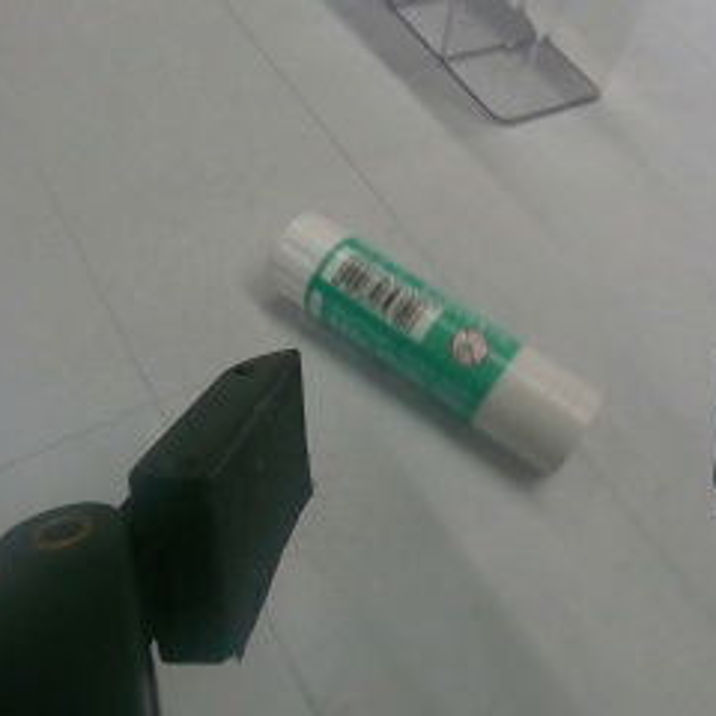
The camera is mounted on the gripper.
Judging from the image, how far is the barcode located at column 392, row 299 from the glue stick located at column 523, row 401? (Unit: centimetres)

4.3 cm

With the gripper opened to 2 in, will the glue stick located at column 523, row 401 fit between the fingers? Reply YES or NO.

YES

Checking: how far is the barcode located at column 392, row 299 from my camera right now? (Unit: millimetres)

171 mm

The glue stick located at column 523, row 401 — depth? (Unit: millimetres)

165 mm

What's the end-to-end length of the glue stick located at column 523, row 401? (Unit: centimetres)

9.5 cm

